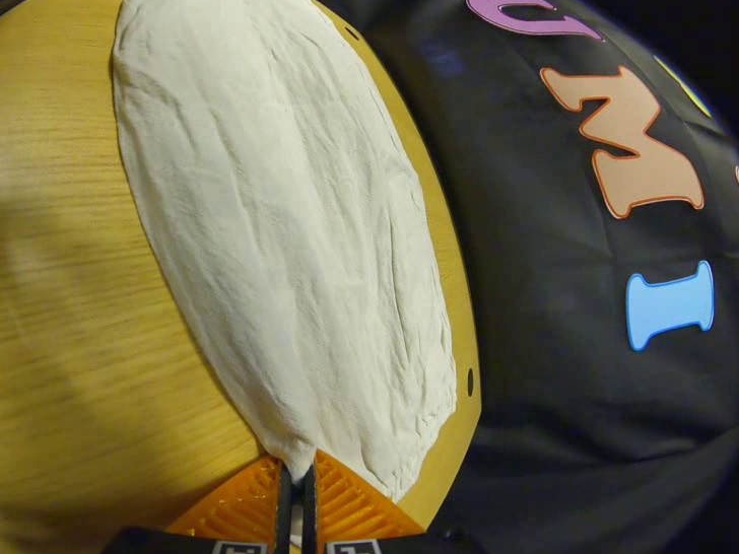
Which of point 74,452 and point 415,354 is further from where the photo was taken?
point 415,354

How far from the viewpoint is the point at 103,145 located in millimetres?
76

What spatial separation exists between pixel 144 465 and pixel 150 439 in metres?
0.011

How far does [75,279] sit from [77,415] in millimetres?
46

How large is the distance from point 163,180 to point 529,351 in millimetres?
740

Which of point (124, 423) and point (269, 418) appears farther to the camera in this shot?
point (269, 418)

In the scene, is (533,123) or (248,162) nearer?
(248,162)

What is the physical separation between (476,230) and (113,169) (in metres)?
0.684

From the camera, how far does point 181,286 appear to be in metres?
0.096

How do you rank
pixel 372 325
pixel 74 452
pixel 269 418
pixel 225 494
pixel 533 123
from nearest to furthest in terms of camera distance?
1. pixel 74 452
2. pixel 225 494
3. pixel 269 418
4. pixel 372 325
5. pixel 533 123

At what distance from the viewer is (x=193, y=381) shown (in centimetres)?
9.4

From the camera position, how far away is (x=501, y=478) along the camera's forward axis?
69.7 centimetres

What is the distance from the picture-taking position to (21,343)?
0.148ft

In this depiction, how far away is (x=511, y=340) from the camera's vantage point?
2.223 feet

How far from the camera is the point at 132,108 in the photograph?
8.1 cm

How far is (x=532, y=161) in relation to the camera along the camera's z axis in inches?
22.47

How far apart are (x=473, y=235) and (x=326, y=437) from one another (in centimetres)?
63.3

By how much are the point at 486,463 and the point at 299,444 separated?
35.30 inches

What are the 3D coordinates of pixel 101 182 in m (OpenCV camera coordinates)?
(-0.084, -0.040, 0.076)

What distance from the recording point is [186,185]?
96 millimetres

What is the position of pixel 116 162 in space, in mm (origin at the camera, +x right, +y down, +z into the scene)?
(-83, -50, 81)

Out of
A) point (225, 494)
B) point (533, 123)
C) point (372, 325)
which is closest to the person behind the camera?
point (225, 494)

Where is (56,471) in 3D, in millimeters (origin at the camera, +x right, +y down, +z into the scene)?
(-82, 59, 40)
